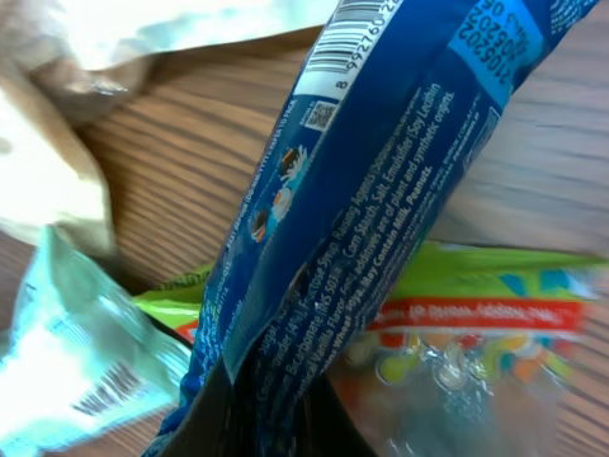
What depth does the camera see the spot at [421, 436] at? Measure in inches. about 5.6 inches
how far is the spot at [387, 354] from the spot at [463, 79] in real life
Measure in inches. about 3.6 inches
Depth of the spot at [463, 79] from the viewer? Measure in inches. about 3.2 inches
